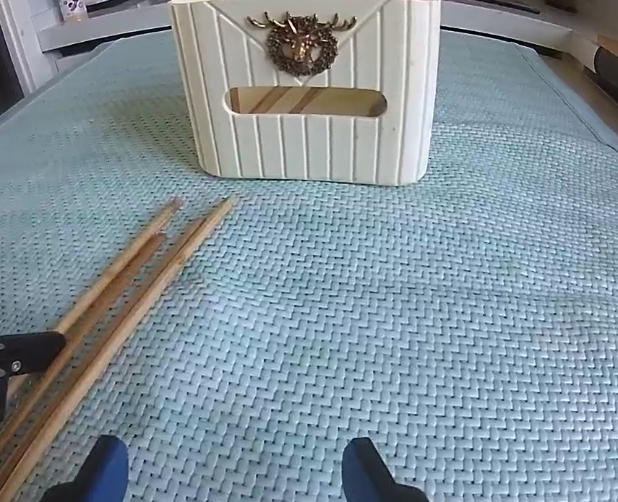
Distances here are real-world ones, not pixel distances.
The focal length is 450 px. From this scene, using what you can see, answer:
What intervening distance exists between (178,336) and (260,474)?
0.253 feet

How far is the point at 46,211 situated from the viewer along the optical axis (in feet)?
0.945

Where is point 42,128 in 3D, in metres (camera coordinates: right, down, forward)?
(-0.289, -0.151, 0.423)

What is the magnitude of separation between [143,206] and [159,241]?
0.160 feet

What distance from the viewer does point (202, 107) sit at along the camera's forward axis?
0.269 m

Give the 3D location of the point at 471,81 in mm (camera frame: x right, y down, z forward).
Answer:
(199, -207, 483)

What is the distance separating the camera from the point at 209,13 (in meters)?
0.224

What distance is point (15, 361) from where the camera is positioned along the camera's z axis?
0.488 feet

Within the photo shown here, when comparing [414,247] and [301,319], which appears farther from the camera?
[414,247]

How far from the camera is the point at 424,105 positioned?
258mm

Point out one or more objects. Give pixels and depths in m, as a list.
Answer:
- box (306, 86): 0.252 m
- chopsticks (142, 305): 0.204 m

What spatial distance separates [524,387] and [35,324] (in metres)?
0.247

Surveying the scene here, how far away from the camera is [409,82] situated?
244 mm

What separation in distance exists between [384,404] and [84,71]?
0.663m

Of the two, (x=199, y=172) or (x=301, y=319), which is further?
(x=199, y=172)

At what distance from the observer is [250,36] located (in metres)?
0.233

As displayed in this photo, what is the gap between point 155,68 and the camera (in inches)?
21.33

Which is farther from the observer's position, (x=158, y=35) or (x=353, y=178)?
(x=158, y=35)
